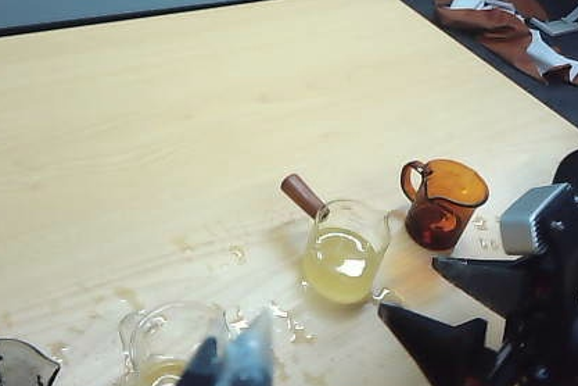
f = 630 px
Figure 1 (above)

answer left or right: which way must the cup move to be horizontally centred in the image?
Left.
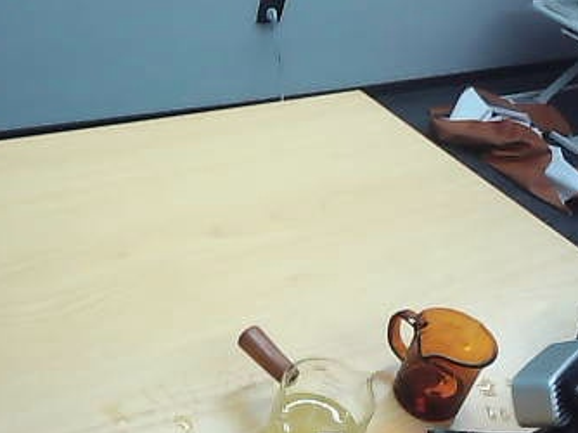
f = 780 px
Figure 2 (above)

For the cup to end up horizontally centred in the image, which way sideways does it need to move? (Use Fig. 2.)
Left.
